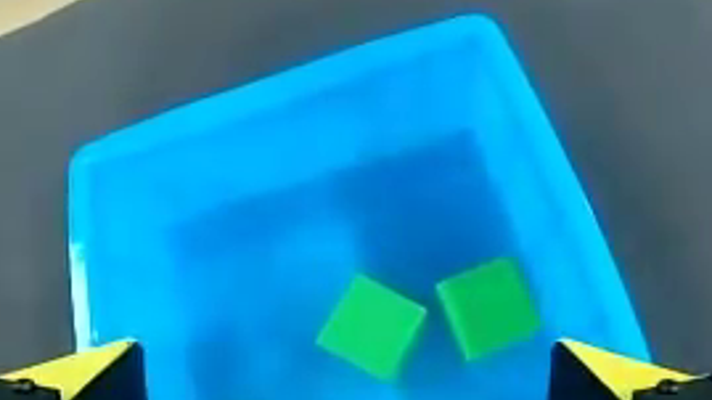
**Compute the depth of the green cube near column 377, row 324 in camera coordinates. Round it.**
7 inches

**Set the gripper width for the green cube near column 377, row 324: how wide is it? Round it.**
1 inch

